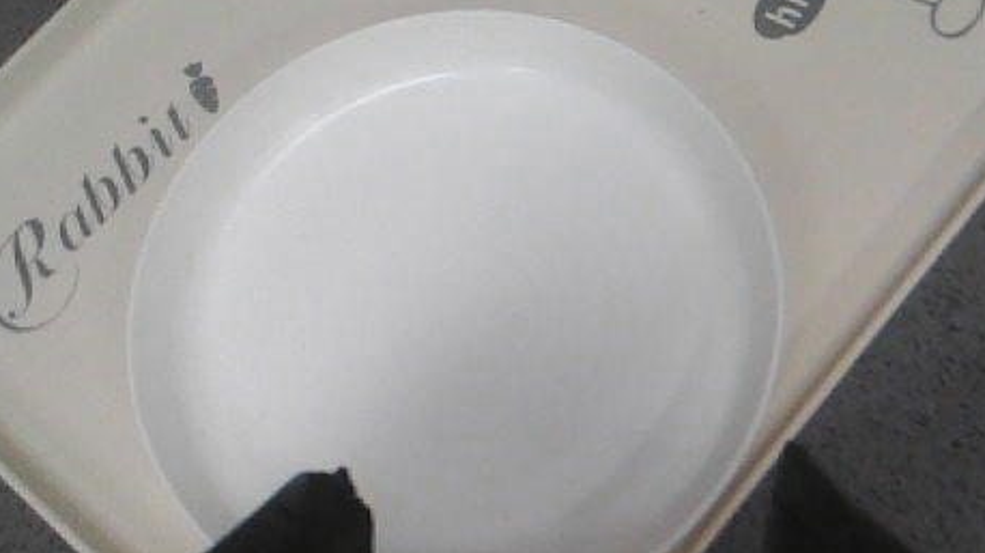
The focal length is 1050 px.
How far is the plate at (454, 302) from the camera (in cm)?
30.4
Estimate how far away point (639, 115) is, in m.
0.316
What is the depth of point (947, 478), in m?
0.291
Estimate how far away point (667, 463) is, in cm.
29.2
